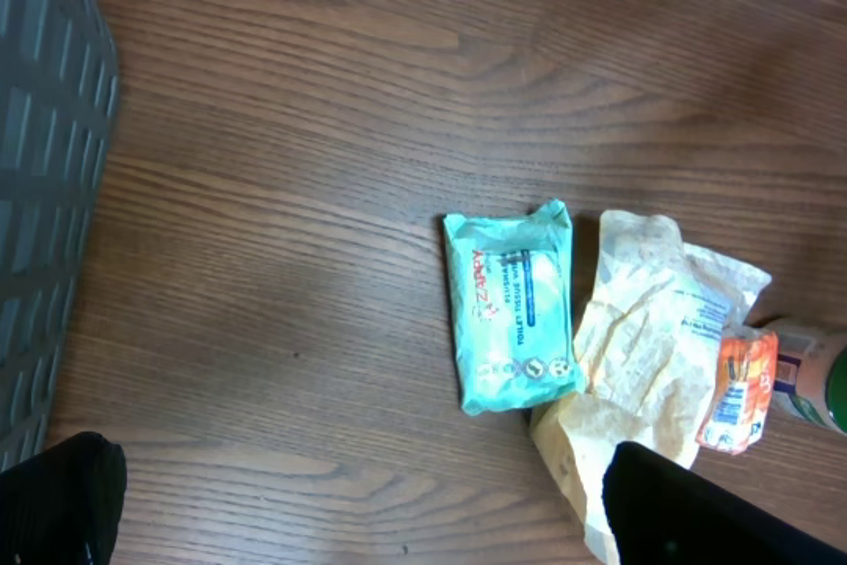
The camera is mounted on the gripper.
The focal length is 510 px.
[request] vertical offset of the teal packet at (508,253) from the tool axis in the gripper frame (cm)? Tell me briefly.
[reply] It's 4.6 cm down.
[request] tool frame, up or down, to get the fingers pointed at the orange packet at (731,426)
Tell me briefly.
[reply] It's down in the gripper's frame.
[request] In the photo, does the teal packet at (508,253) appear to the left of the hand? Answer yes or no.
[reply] No.
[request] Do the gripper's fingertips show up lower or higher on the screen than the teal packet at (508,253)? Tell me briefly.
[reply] In the picture, the gripper's fingertips appear lower than the teal packet at (508,253).
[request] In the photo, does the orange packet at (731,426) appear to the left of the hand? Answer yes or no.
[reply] No.
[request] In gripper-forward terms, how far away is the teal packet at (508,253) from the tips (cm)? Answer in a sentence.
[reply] Only counting the approach direction, the teal packet at (508,253) is forward of the fingertip plane by 21.2 cm.
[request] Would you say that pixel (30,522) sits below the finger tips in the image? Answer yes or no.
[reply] Yes.
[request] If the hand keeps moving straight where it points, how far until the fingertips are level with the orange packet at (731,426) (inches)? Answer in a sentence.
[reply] To be level with the orange packet at (731,426), the gripper must still advance 6.7 in.
